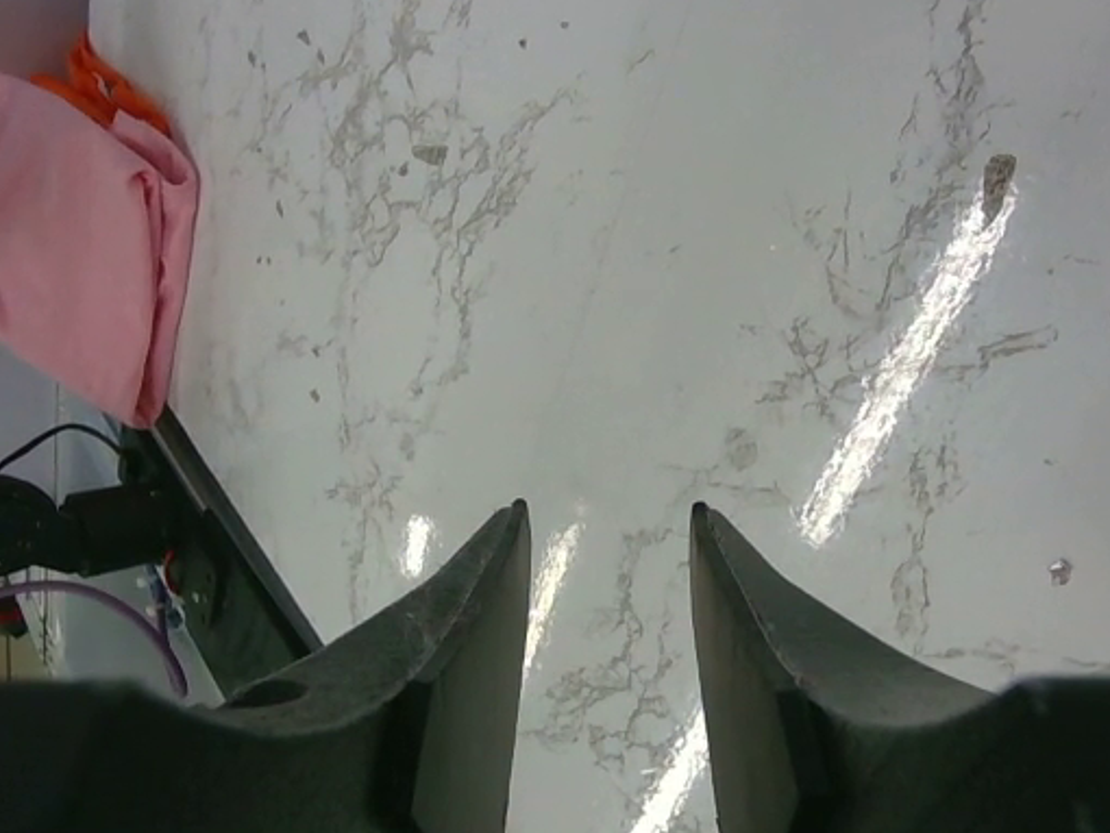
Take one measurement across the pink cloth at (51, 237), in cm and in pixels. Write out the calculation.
Physical span ~ 16.4 cm
Edge pixels: (14, 350), (91, 119)
Apparent span = sqrt((91 - 14)**2 + (350 - 119)**2) = 243 px
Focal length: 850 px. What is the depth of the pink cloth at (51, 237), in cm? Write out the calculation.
Depth = focal length * physical span / apparent span = 850 * 16.4 / 243 = 57.4 cm
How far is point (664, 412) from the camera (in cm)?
28.7
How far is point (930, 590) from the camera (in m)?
0.229
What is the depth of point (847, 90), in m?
0.226
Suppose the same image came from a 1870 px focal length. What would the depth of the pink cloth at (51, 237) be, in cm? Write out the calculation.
Depth = focal length * physical span / apparent span = 1870 * 16.4 / 243 = 126.2 cm
